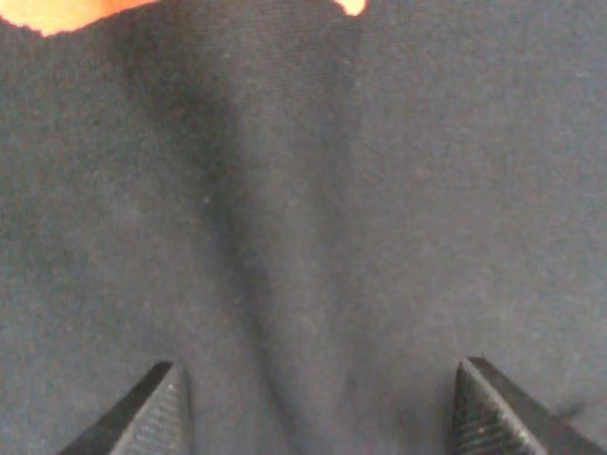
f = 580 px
Q: Find the distance between the surface at [14, 85] and the camera. [m] Return JSON.
A: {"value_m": 0.118}
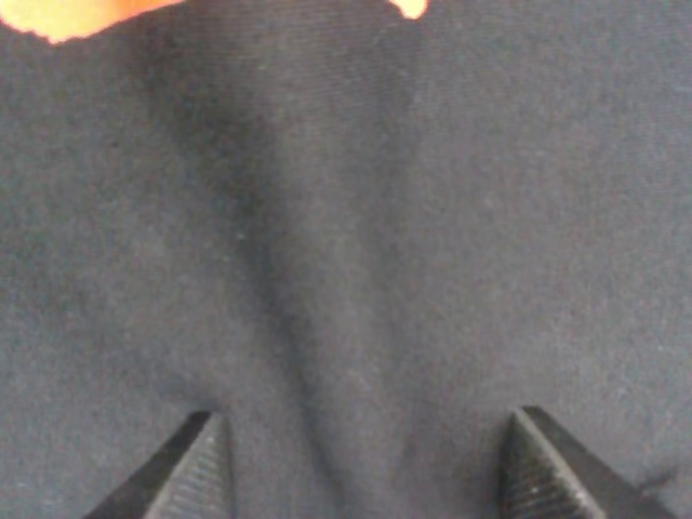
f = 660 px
Q: Find the distance between the surface at [511, 469] and the camera. [m] Return JSON.
A: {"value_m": 0.112}
